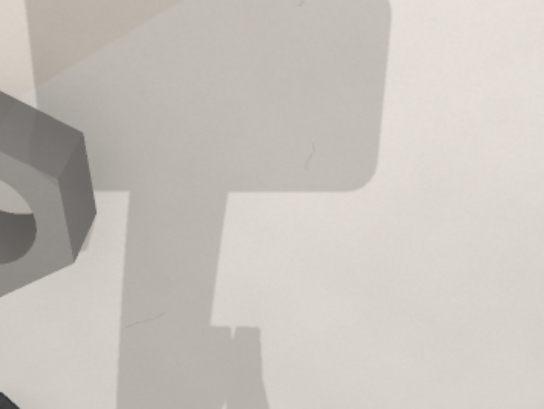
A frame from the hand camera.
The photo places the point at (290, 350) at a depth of 19.2 cm.
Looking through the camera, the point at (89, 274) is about 18.5 cm away.
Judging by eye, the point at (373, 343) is 18.9 cm from the camera.
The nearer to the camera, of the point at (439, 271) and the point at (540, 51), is the point at (540, 51).
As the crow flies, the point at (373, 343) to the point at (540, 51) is 7.6 cm.
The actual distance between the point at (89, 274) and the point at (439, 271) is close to 7.5 cm.
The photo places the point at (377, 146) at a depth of 16.1 cm.
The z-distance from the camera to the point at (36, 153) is 15.3 cm.
